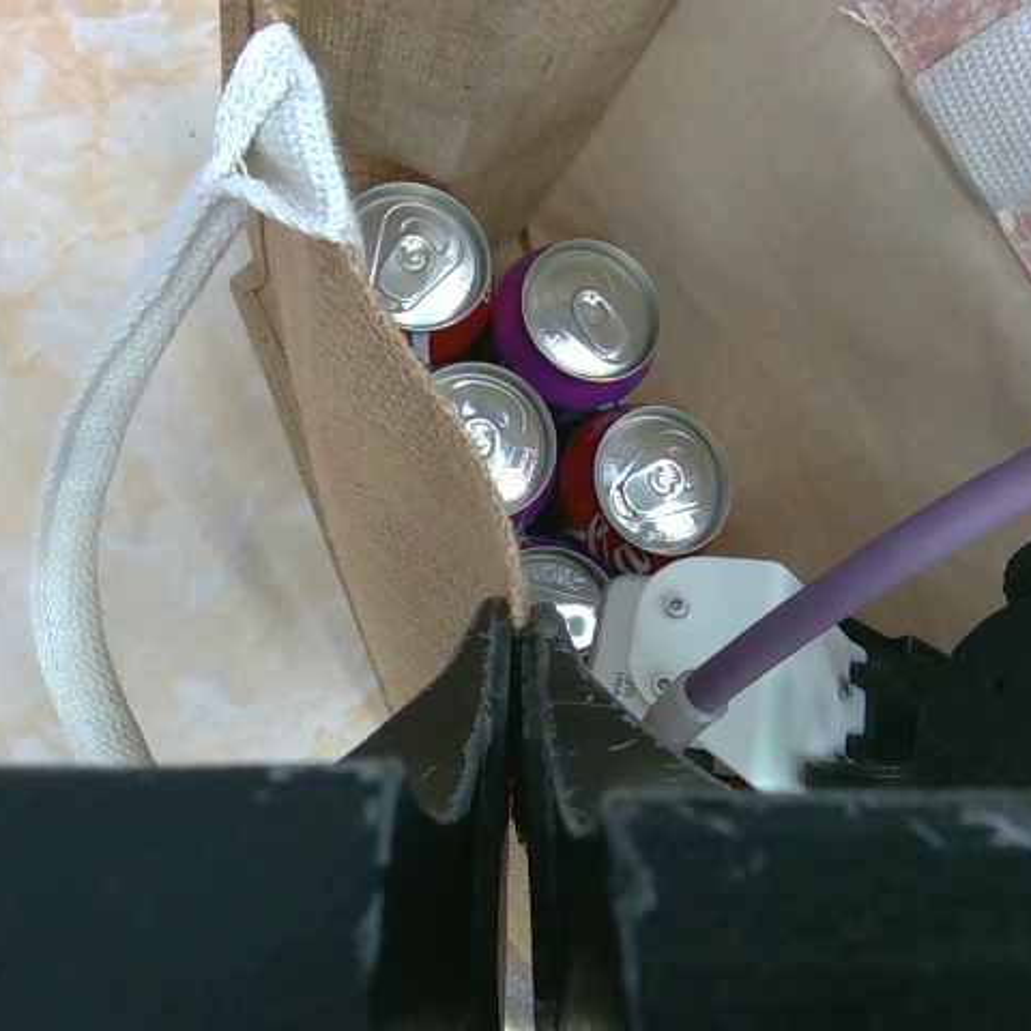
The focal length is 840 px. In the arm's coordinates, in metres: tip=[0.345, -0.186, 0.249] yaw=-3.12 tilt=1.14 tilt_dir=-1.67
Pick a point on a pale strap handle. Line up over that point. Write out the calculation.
Pale strap handle: pixel (273, 129)
Where the gripper would land: (394, 688)
Offset right in the image ≈ -0.046 m
Offset up in the image ≈ 0.070 m
Image right, in the arm's axes = (cos(yaw), sin(yaw)) = (cos(-3.12), sin(-3.12)) = (-1.000, -0.022)
Image up, in the arm's axes = (-sin(yaw), cos(yaw)) = (0.022, -1.000)
Move = offset right × image right + offset up × image up = -0.046 × (-1.000, -0.022) + 0.070 × (0.022, -1.000) = (0.048, -0.069) m
New position = tip + move = (0.345, -0.186) + (0.048, -0.069) = (0.393, -0.255) m
Length of the move = √(0.048² + (-0.069)²) = 0.084 m
Lined up before the move (within 0.02 m)? 0.084 ≥ 0.02, so no
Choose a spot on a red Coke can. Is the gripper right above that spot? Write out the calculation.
Red Coke can: pixel (645, 488)
Where the gripper would land: (394, 688)
Offset right in the image ≈ 0.072 m
Offset up in the image ≈ 0.063 m
Image right, in the arm's axes = (cos(yaw), sin(yaw)) = (cos(-3.12), sin(-3.12)) = (-1.000, -0.022)
Image up, in the arm's axes = (-sin(yaw), cos(yaw)) = (0.022, -1.000)
Move = offset right × image right + offset up × image up = 0.072 × (-1.000, -0.022) + 0.063 × (0.022, -1.000) = (-0.071, -0.065) m
New position = tip + move = (0.345, -0.186) + (-0.071, -0.065) = (0.274, -0.251) m
Length of the move = √((-0.071)² + (-0.065)²) = 0.096 m
Lined up (within 0.02 m)? 0.096 ≥ 0.02, so no
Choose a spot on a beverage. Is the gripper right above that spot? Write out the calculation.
Beverage: pixel (574, 321)
Where the gripper would land: (394, 688)
Offset right in the image ≈ 0.047 m
Offset up in the image ≈ 0.122 m
Image right, in the arm's axes = (cos(yaw), sin(yaw)) = (cos(-3.12), sin(-3.12)) = (-1.000, -0.022)
Image up, in the arm's axes = (-sin(yaw), cos(yaw)) = (0.022, -1.000)
Move = offset right × image right + offset up × image up = 0.047 × (-1.000, -0.022) + 0.122 × (0.022, -1.000) = (-0.044, -0.123) m
New position = tip + move = (0.345, -0.186) + (-0.044, -0.123) = (0.301, -0.309) m
Length of the move = √((-0.044)² + (-0.123)²) = 0.131 m
Lined up (within 0.02 m)? 0.131 ≥ 0.02, so no
